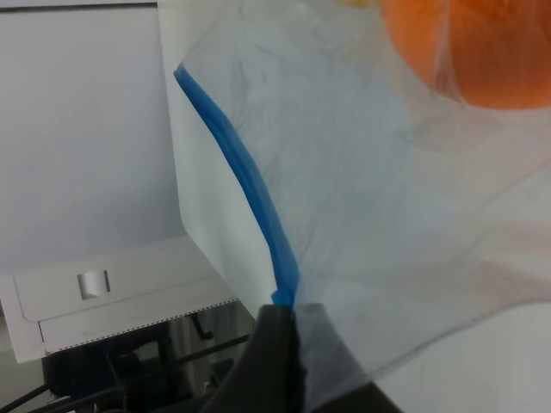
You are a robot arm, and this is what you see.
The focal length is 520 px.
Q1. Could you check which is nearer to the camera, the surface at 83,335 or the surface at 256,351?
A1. the surface at 256,351

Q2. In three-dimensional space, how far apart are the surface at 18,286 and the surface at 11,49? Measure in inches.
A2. 32.1 inches

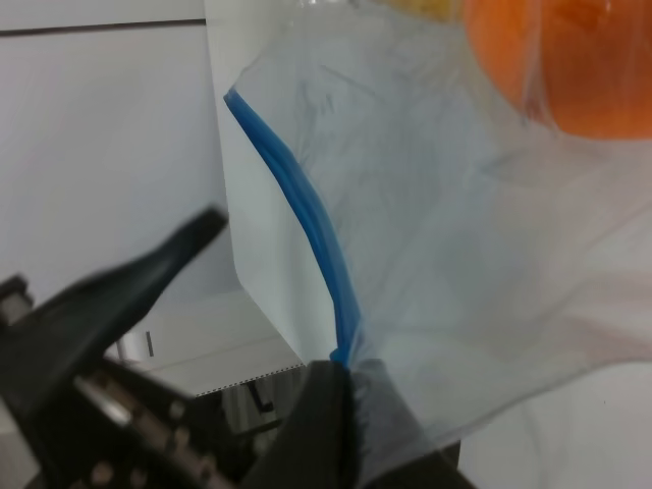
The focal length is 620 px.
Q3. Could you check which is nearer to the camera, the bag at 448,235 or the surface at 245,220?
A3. the bag at 448,235

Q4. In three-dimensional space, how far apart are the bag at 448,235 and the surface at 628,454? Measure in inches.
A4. 5.6 inches

